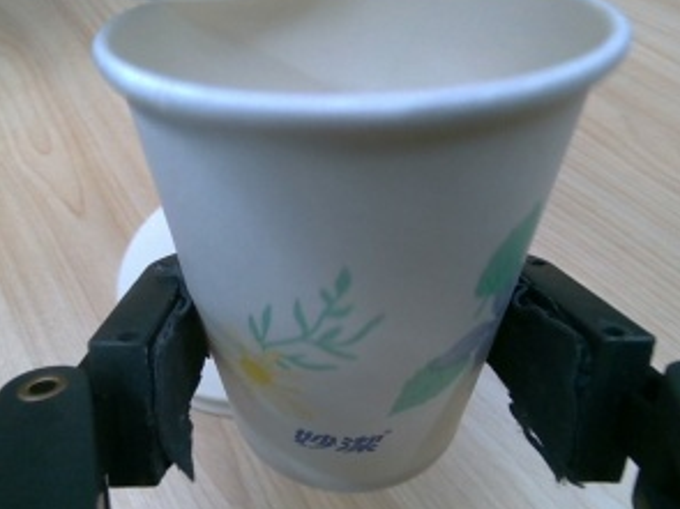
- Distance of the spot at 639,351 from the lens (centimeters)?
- 6.9 centimeters
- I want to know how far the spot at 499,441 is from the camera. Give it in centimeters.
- 16.4 centimeters
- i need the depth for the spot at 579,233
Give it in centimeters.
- 20.8 centimeters
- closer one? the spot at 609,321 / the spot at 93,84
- the spot at 609,321
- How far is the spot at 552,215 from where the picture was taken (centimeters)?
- 21.3 centimeters
